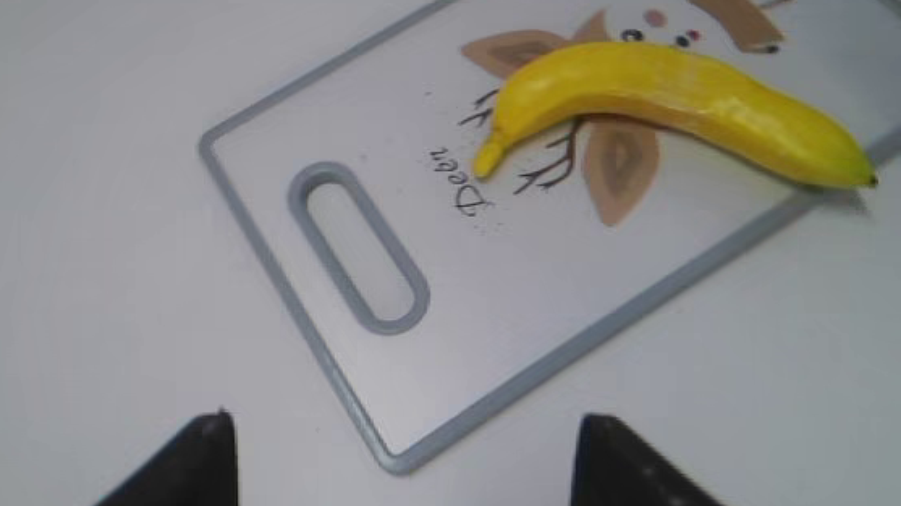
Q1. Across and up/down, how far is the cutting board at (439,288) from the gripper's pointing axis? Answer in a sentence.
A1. You'd move 23 millimetres to the right and 81 millimetres down.

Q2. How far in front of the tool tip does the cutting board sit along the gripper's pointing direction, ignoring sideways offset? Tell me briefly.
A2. 274 millimetres forward.

